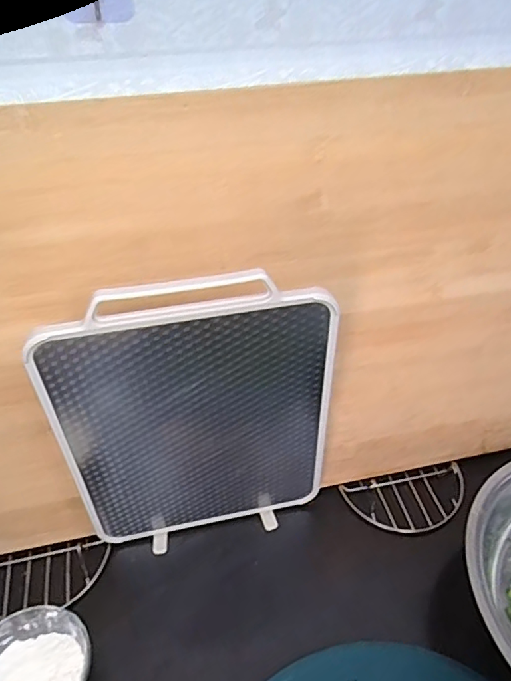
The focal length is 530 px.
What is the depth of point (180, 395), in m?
0.558
